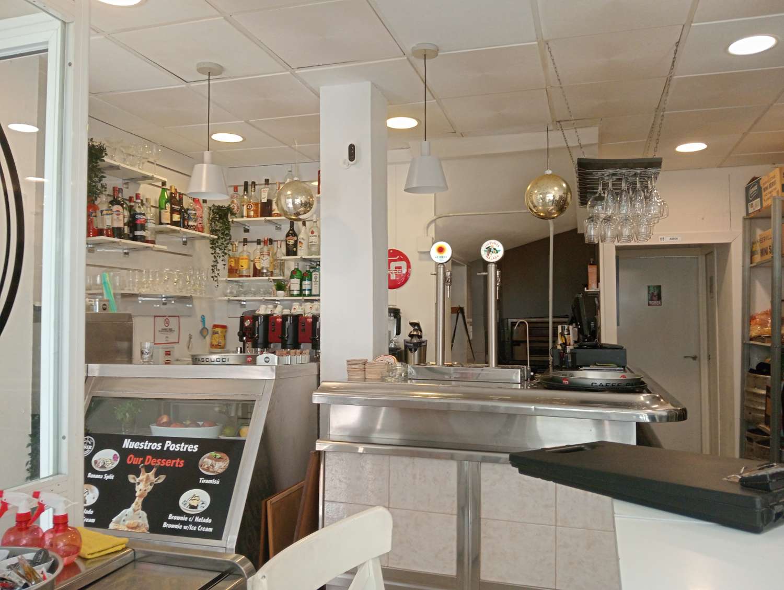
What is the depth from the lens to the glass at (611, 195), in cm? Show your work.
Opposite edges: (610, 178), (610, 217)
Physical span across the view ≈ 17.2 cm
Span in pixels = 217 - 178 = 39 px
Focal length ≈ 630 px
Distance from the camera = focal length · physical span / span in pixels = 630 · 17.2 / 39 = 277.8 cm
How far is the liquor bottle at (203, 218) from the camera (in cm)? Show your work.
Opposite edges: (204, 200), (202, 232)
Physical span across the view ≈ 23.5 cm
Span in pixels = √((204 - 202)² + (232 - 200)²) = 32 px
Distance from the camera = focal length · physical span / span in pixels = 630 · 23.5 / 32 = 462.7 cm
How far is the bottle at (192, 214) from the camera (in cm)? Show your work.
Opposite edges: (192, 197), (190, 229)
Physical span across the view ≈ 23.2 cm
Span in pixels = √((192 - 190)² + (229 - 197)²) = 32 px
Distance from the camera = focal length · physical span / span in pixels = 630 · 23.2 / 32 = 456.8 cm
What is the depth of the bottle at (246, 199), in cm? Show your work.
Opposite edges: (244, 181), (247, 217)
Physical span across the view ≈ 28.5 cm
Span in pixels = √((247 - 244)² + (217 - 181)²) = 36 px
Distance from the camera = focal length · physical span / span in pixels = 630 · 28.5 / 36 = 498.8 cm
